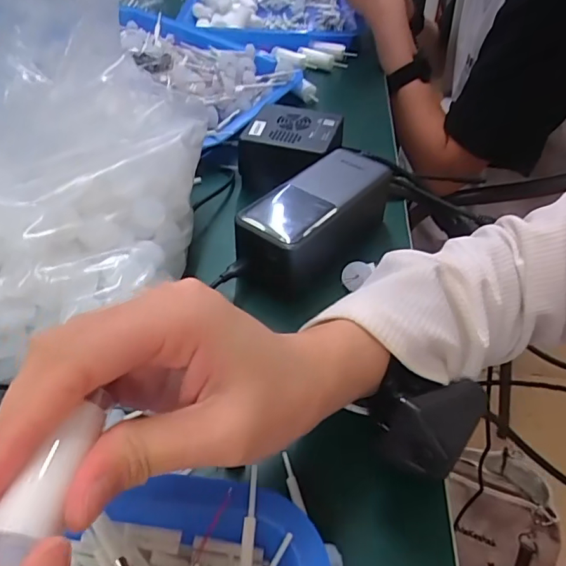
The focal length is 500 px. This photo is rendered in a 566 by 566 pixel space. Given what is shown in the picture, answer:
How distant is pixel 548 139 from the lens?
2.049ft

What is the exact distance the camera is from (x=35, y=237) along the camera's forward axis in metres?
0.261

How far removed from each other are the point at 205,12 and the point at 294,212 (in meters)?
0.539

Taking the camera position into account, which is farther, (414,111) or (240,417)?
(414,111)

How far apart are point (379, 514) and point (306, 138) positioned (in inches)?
11.48

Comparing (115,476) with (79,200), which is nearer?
(115,476)

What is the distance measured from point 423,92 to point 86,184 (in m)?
0.493

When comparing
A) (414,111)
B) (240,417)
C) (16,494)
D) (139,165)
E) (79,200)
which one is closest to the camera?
(16,494)

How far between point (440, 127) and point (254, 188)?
31.2 centimetres

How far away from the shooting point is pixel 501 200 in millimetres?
673

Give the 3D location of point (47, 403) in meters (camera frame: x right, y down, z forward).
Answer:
(-0.066, 0.034, 0.140)

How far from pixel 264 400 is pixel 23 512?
3.00 inches

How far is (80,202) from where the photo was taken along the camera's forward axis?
0.282m

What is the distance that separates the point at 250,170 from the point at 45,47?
0.580 feet

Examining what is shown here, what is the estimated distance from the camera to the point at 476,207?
0.684 meters

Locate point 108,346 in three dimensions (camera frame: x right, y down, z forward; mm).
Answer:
(-53, 19, 151)

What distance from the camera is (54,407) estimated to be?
141 mm

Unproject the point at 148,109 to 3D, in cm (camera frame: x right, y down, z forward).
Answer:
(-9.2, -11.8, 33.9)

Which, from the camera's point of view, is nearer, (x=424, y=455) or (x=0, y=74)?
(x=424, y=455)

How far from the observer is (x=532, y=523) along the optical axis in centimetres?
72.6

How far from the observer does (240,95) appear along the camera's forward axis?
523 mm

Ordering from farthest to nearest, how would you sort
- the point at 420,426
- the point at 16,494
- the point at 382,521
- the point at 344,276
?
the point at 344,276 → the point at 382,521 → the point at 420,426 → the point at 16,494

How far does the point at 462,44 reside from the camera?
0.770 metres
